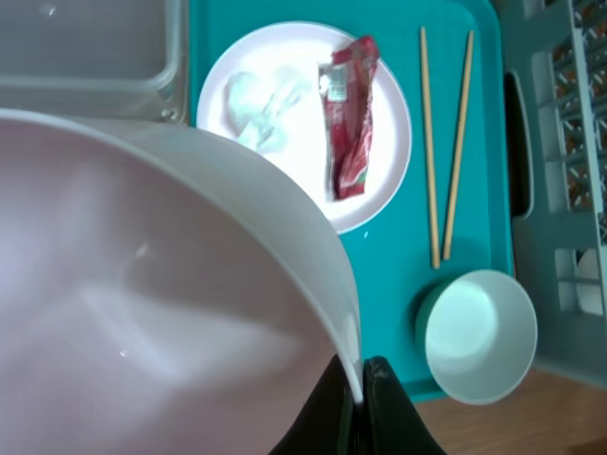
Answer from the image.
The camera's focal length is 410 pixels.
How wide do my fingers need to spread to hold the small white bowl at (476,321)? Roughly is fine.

I'd say 0.11 m.

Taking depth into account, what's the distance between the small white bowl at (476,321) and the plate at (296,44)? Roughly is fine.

That's roughly 0.31 m.

